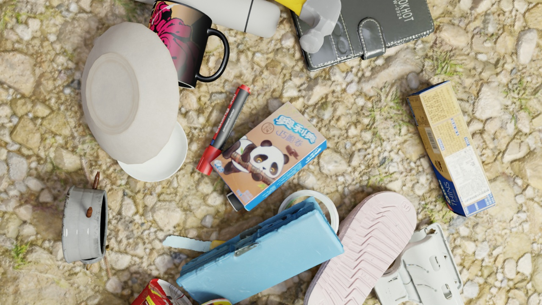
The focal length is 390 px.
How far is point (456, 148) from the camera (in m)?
0.583
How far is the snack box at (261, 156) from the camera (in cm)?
56.8
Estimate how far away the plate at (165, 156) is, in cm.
57.3
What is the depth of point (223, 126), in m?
0.577
